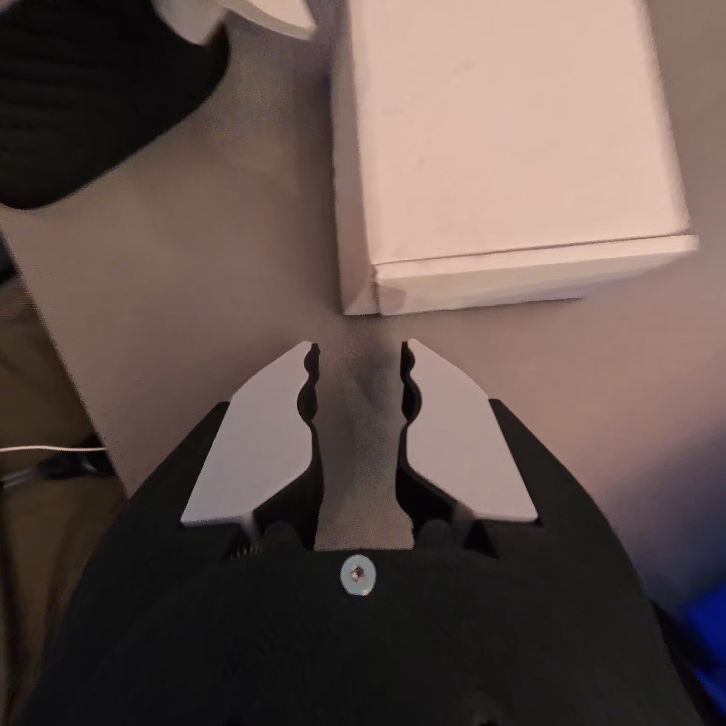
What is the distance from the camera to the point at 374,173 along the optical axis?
0.112 metres

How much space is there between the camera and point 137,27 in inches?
7.08

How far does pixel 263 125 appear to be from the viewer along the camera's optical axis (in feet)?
0.604

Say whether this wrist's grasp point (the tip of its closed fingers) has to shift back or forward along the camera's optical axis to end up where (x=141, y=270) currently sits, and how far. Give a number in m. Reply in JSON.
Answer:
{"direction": "forward", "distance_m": 0.037}

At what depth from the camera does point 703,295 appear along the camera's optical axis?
0.483 ft

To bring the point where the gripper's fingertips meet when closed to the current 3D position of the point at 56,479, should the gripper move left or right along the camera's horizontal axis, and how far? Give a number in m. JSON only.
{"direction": "left", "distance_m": 0.189}

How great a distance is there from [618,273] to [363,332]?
0.111m

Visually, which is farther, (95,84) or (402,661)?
(95,84)

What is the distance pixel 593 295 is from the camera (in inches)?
6.02

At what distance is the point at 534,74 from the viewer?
11.0 cm

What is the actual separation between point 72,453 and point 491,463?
0.818 ft

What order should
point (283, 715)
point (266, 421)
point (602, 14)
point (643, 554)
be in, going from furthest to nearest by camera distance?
point (643, 554)
point (602, 14)
point (266, 421)
point (283, 715)

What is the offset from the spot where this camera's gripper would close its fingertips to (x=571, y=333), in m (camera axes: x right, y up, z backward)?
(0.106, 0.008, -0.007)

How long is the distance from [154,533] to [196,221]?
0.180 metres

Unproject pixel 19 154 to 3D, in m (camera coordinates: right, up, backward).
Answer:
(-0.200, 0.122, -0.178)

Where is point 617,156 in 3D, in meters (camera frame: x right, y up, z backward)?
(0.087, 0.071, -0.104)

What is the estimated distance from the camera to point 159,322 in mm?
177

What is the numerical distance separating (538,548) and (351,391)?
0.113 metres

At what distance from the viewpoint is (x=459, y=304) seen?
14.7 centimetres

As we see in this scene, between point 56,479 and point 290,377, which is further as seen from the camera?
point 56,479

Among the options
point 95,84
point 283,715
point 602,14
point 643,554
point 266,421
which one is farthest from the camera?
point 95,84

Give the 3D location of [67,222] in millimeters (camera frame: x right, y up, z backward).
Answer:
(-185, 89, -191)

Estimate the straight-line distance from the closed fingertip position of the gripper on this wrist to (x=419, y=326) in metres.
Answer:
0.037

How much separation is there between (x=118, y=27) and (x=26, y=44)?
0.061 m

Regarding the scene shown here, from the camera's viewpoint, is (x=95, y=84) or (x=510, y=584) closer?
(x=510, y=584)

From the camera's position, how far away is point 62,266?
0.188 meters

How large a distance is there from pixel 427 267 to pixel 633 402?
0.125 meters
